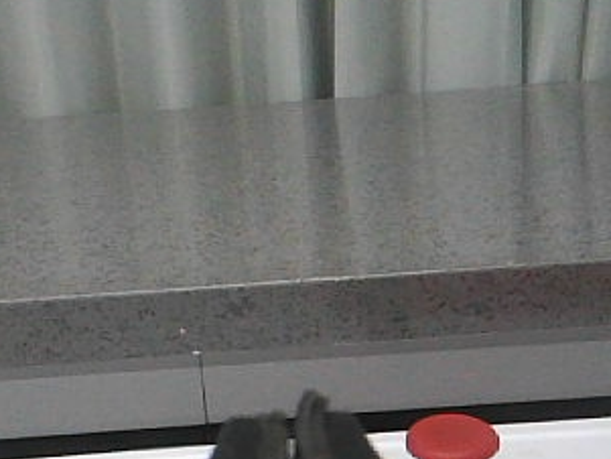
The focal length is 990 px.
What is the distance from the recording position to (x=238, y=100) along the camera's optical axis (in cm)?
121.4

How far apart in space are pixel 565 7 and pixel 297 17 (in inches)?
12.54

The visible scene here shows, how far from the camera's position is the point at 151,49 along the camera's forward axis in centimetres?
115.9

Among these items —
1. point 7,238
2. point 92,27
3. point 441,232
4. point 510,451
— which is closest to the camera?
point 510,451

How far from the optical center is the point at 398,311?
557mm

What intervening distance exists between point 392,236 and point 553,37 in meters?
0.669

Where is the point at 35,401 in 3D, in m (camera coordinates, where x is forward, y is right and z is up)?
(0.573, -0.156, -0.099)

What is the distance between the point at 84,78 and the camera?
3.837 feet

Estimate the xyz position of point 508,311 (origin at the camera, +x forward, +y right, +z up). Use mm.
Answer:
(558, 113, -46)

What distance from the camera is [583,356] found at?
0.581 metres

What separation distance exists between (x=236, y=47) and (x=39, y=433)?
0.709m

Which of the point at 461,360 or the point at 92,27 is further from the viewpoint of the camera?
the point at 92,27

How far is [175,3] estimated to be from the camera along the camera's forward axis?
3.771 feet

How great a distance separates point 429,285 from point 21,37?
74.9 cm

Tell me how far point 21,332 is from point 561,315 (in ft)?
0.992

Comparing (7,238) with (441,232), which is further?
(7,238)

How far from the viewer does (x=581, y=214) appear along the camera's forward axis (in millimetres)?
645

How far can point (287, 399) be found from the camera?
58.1cm

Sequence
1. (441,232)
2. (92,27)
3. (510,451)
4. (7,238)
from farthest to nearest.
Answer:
1. (92,27)
2. (7,238)
3. (441,232)
4. (510,451)

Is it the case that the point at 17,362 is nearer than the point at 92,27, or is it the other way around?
the point at 17,362

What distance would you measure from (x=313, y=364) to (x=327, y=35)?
0.703 meters

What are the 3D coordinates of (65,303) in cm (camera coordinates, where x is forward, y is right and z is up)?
(55.1, -13.3, -4.1)

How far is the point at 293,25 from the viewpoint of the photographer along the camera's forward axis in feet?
3.785
